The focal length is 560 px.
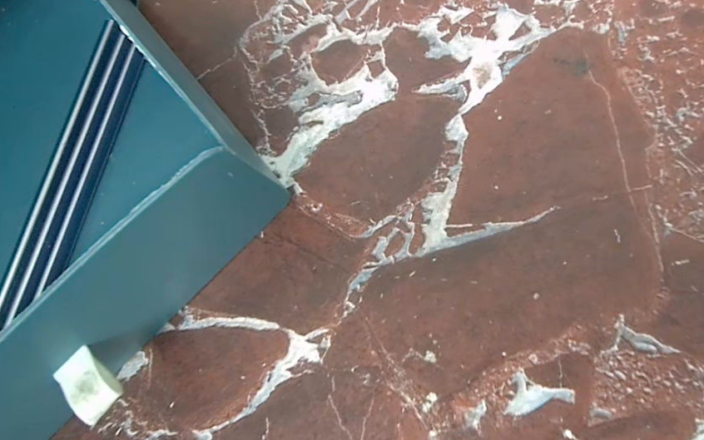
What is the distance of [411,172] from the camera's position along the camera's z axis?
24.1cm

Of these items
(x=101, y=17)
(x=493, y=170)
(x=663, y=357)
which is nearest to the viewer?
(x=663, y=357)

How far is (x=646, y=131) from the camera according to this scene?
0.21 m

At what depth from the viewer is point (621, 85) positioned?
22.0cm

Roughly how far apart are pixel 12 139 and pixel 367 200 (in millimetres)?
177

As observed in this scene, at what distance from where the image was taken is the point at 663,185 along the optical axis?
20.8cm

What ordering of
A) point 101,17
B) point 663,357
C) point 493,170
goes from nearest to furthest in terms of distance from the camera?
1. point 663,357
2. point 493,170
3. point 101,17

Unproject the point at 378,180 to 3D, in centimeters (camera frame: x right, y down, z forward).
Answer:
(1.3, -1.7, 24.4)

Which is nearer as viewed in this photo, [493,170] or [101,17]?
[493,170]

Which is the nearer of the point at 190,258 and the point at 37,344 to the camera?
the point at 37,344

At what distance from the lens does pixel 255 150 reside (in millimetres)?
265

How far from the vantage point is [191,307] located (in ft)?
0.85

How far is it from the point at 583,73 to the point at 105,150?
22.1 cm

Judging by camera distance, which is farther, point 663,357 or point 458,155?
point 458,155

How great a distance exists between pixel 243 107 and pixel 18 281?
0.12 m

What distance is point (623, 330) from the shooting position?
0.20 metres

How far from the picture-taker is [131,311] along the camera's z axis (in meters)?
0.23

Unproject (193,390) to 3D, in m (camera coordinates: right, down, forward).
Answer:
(-0.061, 0.062, 0.250)

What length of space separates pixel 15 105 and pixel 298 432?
0.20 m

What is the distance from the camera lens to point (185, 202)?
202 mm

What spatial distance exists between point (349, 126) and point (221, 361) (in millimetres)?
105

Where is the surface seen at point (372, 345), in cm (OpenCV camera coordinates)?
(1.0, 4.5, 23.1)

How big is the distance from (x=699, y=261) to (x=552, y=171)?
0.06 metres
